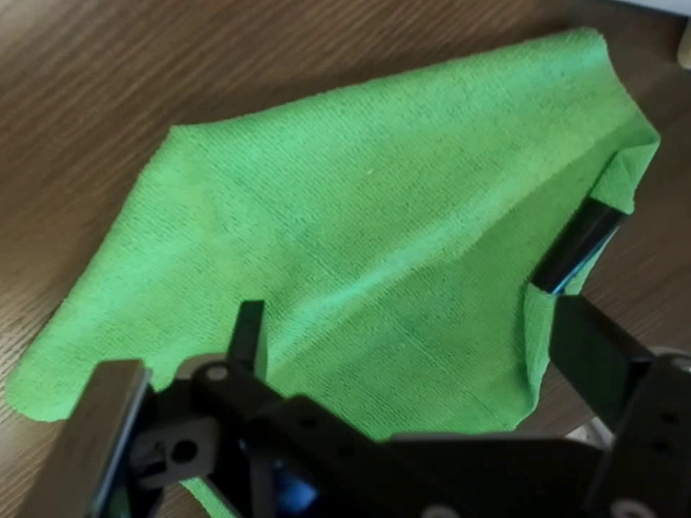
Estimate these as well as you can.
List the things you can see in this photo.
A green cloth, a shiny black object, a wood-grain surface and parts of a gripper.

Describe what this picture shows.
A robot gripper is held over a bright green cloth spread on a brown wood-grain surface, with a black object partly tucked under the cloth's folded edge.

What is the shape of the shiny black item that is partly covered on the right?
Long and thin, like a rod

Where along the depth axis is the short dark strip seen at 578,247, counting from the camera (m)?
0.269 m

